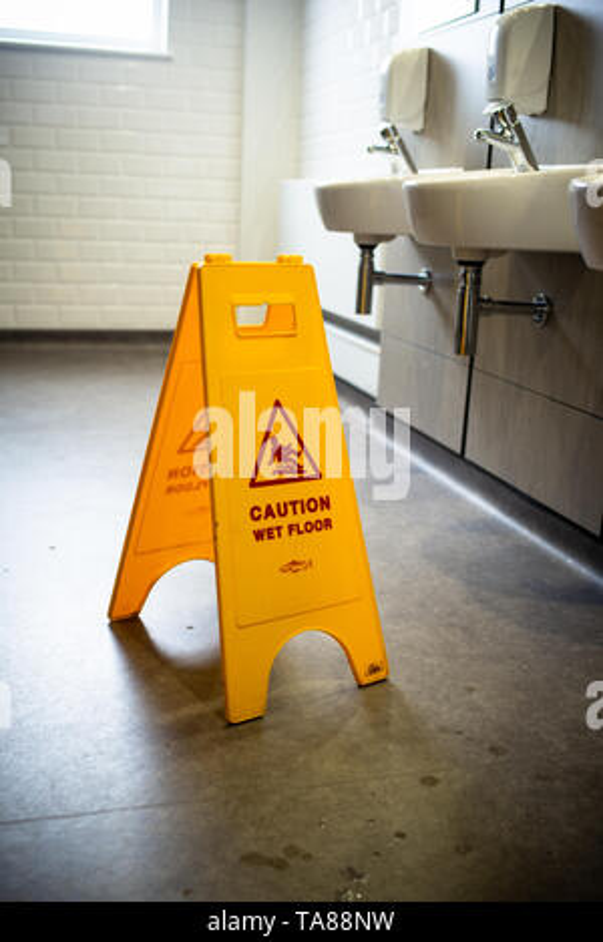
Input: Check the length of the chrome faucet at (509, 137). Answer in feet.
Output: That's around 0.6 feet.
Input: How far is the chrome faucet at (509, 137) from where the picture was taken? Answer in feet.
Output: 9.6 feet, roughly.
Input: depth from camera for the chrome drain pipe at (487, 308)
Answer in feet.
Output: 10.2 feet.
